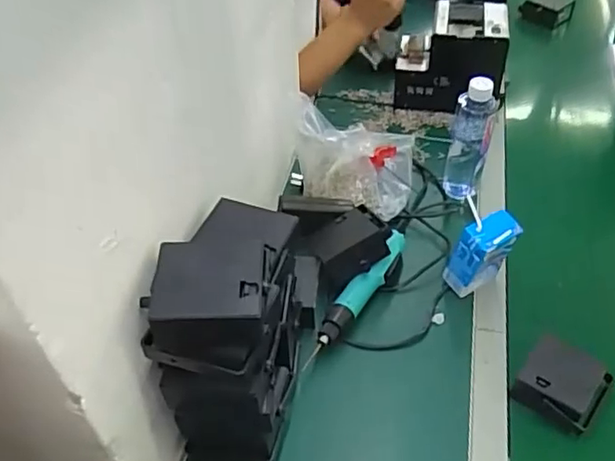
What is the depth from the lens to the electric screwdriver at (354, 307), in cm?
74.5
